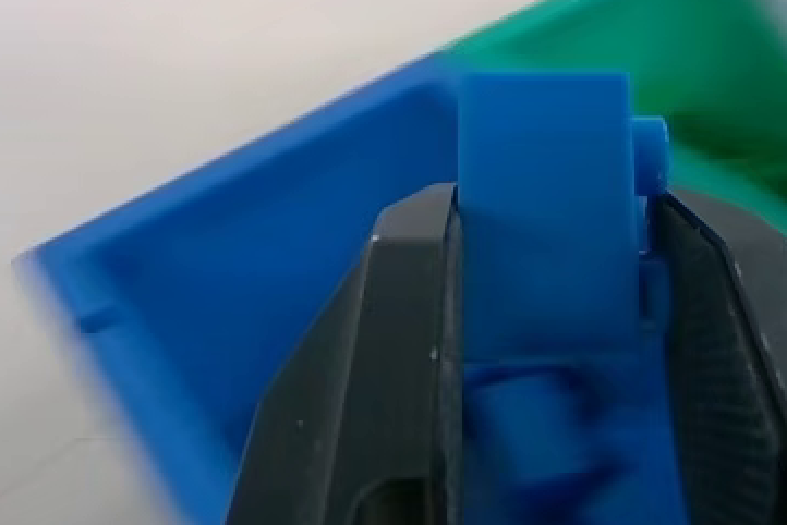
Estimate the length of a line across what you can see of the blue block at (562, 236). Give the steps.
Actual size ≈ 3.0 cm
Endpoints: (562, 75), (562, 356)
Apparent size = 356 − 75 = 281 px
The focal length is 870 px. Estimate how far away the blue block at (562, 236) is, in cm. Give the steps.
Distance from the camera = focal length × actual size ÷ apparent size = 870 × 3.0 ÷ 281 = 9.3 cm
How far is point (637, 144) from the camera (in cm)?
9.7
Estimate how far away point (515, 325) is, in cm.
9.1
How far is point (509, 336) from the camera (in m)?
0.09
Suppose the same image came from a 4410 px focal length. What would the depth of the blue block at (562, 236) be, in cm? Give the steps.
Distance from the camera = focal length × actual size ÷ apparent size = 4410 × 3.0 ÷ 281 = 47.1 cm
